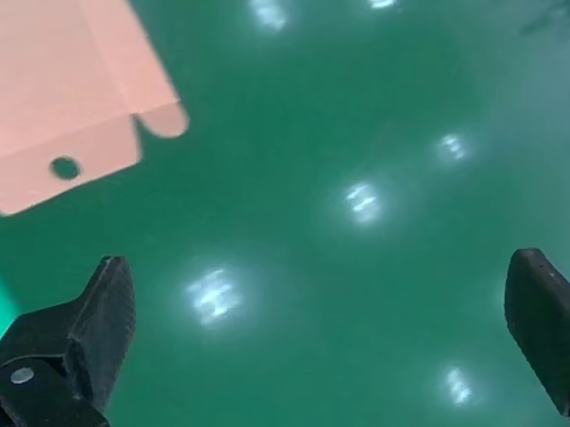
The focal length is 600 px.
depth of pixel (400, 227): 90 cm
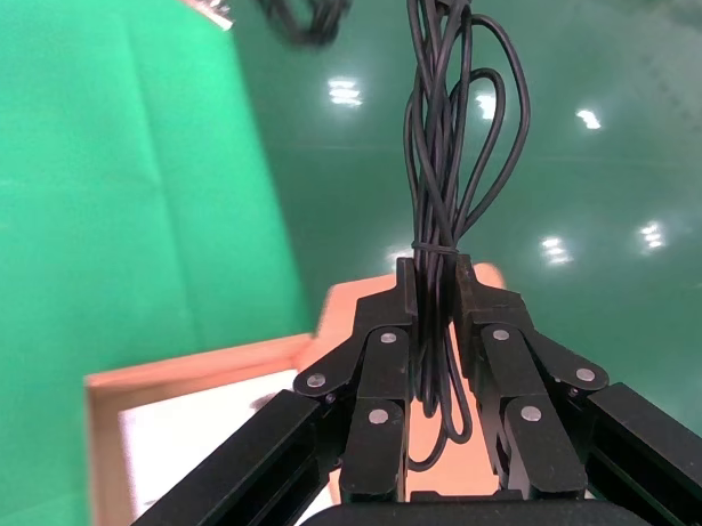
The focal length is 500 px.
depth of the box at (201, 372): 44 cm
